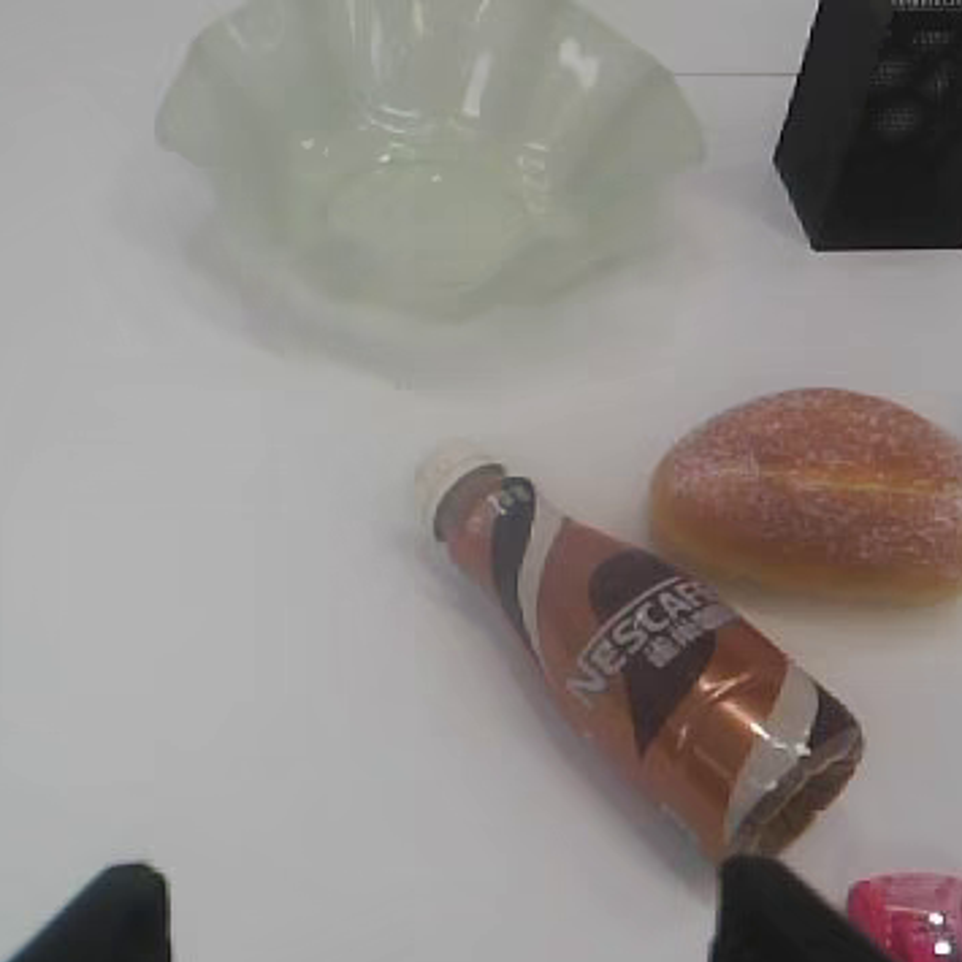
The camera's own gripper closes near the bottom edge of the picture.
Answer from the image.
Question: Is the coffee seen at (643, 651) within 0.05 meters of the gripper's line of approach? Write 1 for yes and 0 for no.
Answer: 0

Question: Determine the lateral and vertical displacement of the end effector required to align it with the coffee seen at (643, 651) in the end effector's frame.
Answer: Right by 2.4 inches; down by 3.0 inches.

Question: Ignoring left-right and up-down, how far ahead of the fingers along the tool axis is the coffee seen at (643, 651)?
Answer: About 9.8 inches.

